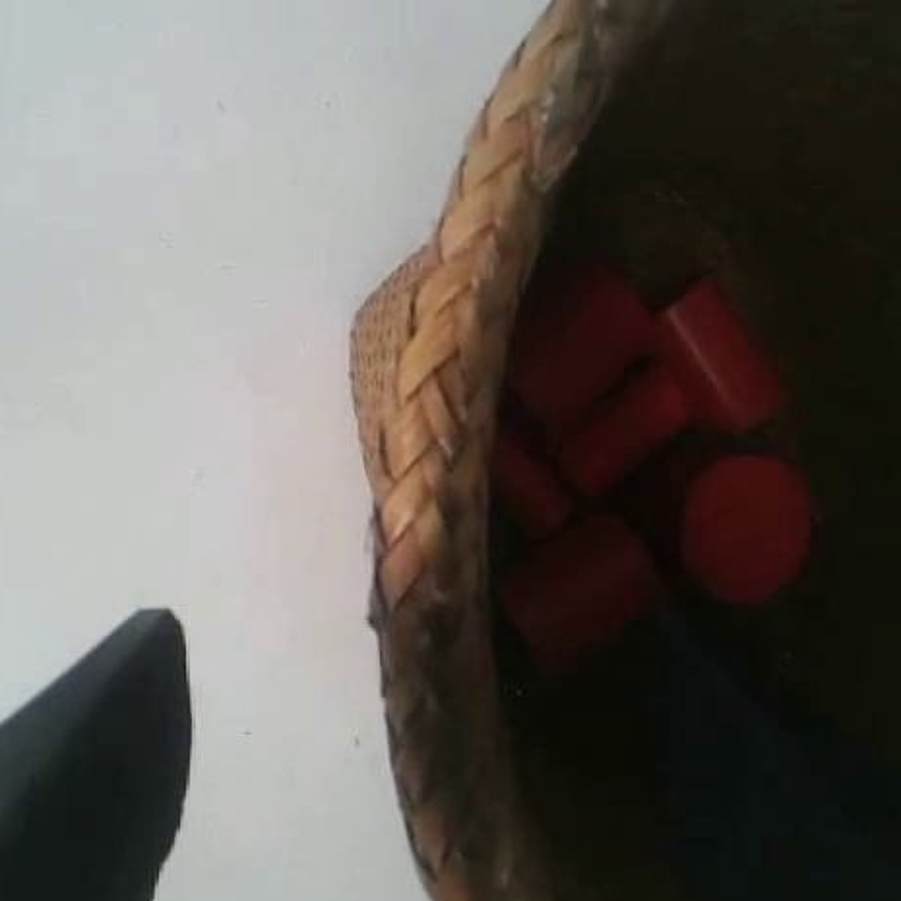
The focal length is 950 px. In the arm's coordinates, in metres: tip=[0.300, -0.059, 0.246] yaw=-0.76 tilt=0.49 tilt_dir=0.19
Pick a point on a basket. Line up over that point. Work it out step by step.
Basket: at (822, 154)
Spot straight below the gripper: (417, 676)
Offset right in the picture ≈ 0.174 m
Offset up in the picture ≈ 0.121 m
Picture right, in the arm's axes = (cos(yaw), sin(yaw)) = (cos(-0.76), sin(-0.76)) = (0.725, -0.689)
Picture up, in the arm's axes = (-sin(yaw), cos(yaw)) = (0.689, 0.725)
Move = offset right × picture right + offset up × picture up = 0.174 × (0.725, -0.689) + 0.121 × (0.689, 0.725) = (0.210, -0.032) m
Goal = tip + move = (0.300, -0.059) + (0.210, -0.032) = (0.510, -0.091) m
Length of the move = √(0.210² + (-0.032)²) = 0.212 m
Already lined up (within 0.02 m)? 0.212 ≥ 0.02, so no
